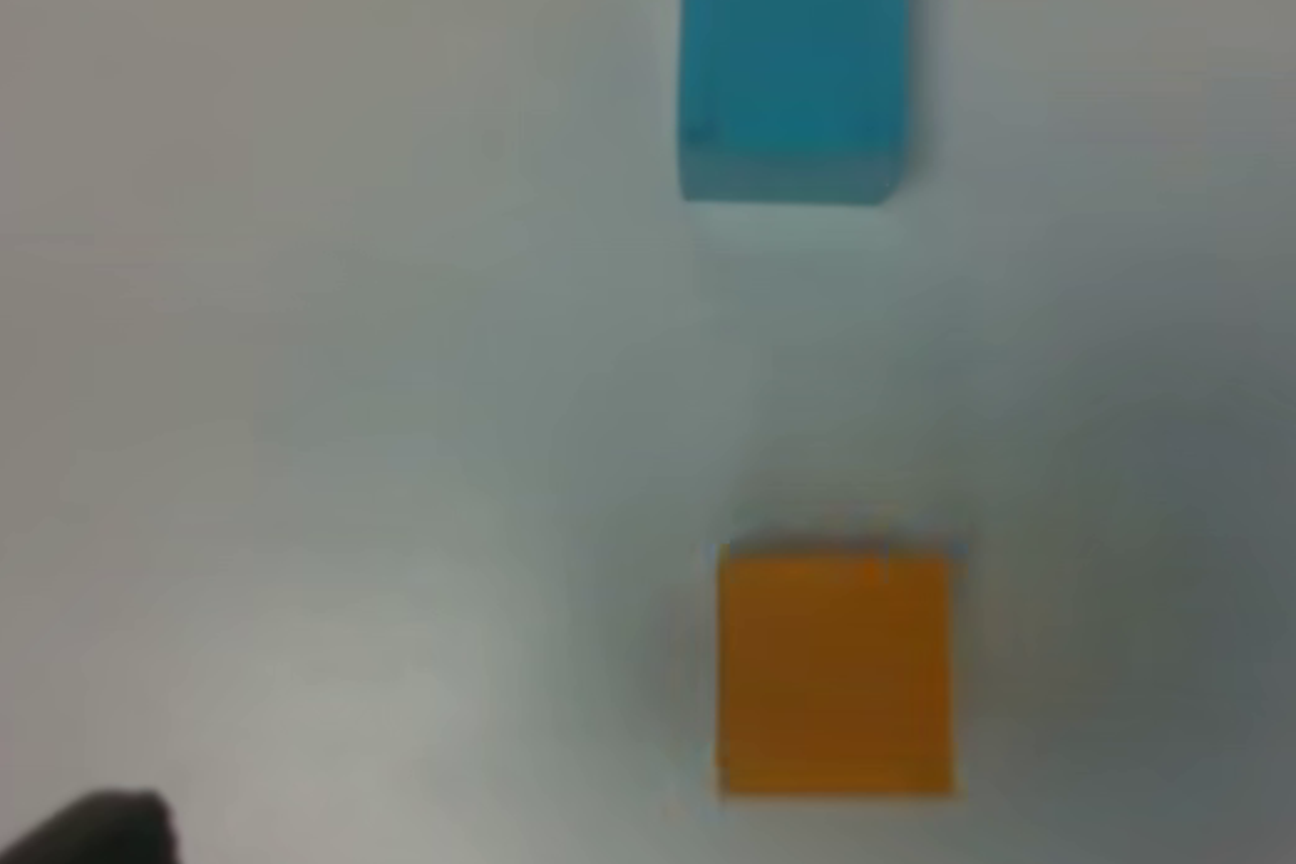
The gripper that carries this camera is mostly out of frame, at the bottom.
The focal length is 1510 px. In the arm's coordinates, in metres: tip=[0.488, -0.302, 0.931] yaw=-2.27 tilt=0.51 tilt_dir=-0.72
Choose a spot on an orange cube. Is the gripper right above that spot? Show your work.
Orange cube: pixel (835, 669)
Going straight down, the gripper lands at: (713, 739)
Offset right in the picture ~ 0.020 m
Offset up in the picture ~ 0.012 m
Picture right, in the arm's axes = (cos(yaw), sin(yaw)) = (cos(-2.27), sin(-2.27)) = (-0.644, -0.765)
Picture up, in the arm's axes = (-sin(yaw), cos(yaw)) = (0.765, -0.644)
Move = offset right * picture right + offset up * picture up = 0.020 * (-0.644, -0.765) + 0.012 * (0.765, -0.644) = (-0.004, -0.023) m
New position = tip + move = (0.488, -0.302) + (-0.004, -0.023) = (0.484, -0.325) m
Length of the move = sqrt((-0.004)**2 + (-0.023)**2) = 0.023 m
Lined up (within 0.02 m)? 0.023 >= 0.02, so no
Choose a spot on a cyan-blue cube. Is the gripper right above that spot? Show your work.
Cyan-blue cube: pixel (793, 58)
Going straight down, the gripper lands at: (713, 739)
Offset right in the picture ~ 0.014 m
Offset up in the picture ~ 0.114 m
Picture right, in the arm's axes = (cos(yaw), sin(yaw)) = (cos(-2.27), sin(-2.27)) = (-0.644, -0.765)
Picture up, in the arm's axes = (-sin(yaw), cos(yaw)) = (0.765, -0.644)
Move = offset right * picture right + offset up * picture up = 0.014 * (-0.644, -0.765) + 0.114 * (0.765, -0.644) = (0.078, -0.084) m
New position = tip + move = (0.488, -0.302) + (0.078, -0.084) = (0.566, -0.386) m
Length of the move = sqrt(0.078**2 + (-0.084)**2) = 0.115 m
Lined up (within 0.02 m)? 0.115 >= 0.02, so no
